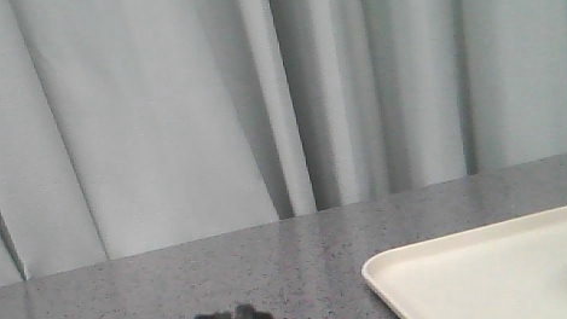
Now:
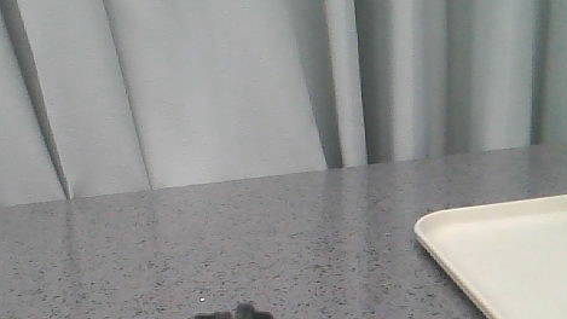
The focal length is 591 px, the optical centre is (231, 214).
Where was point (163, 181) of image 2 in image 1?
[120, 251]
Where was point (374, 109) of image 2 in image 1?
[316, 158]
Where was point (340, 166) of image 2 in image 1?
[290, 216]
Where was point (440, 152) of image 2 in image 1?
[385, 192]
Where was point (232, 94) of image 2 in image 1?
[178, 159]
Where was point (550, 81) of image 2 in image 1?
[476, 114]
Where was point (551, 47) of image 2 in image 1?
[472, 83]
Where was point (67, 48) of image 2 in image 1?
[10, 133]
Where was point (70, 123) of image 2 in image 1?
[20, 205]
